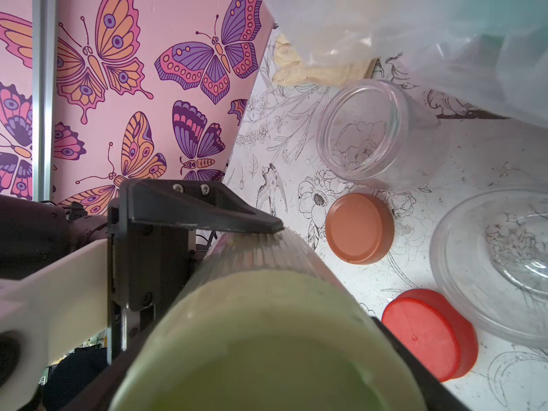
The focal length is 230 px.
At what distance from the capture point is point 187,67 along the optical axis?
53.3 centimetres

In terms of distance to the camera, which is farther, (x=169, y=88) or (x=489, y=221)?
(x=169, y=88)

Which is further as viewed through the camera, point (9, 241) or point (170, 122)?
point (170, 122)

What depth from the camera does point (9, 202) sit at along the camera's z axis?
0.14 meters

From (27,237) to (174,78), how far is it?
49.6 cm

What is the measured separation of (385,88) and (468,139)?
108mm

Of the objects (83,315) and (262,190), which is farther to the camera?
(262,190)

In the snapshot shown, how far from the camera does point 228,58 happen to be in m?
0.57

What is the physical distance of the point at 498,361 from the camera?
19.8 centimetres

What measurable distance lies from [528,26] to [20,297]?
0.624ft

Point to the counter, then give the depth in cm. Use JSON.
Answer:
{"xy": [474, 159], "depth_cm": 21.9}

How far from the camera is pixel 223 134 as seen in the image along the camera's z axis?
665 mm

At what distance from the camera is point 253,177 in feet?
1.69

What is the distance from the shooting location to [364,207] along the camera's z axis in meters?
0.28

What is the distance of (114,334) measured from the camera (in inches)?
5.43

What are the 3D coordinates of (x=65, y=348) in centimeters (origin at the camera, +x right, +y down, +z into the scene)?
(-10.2, 6.5, 10.9)

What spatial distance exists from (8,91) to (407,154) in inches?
26.47

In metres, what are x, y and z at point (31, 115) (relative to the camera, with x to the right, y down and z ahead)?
(-0.494, -0.170, 0.444)
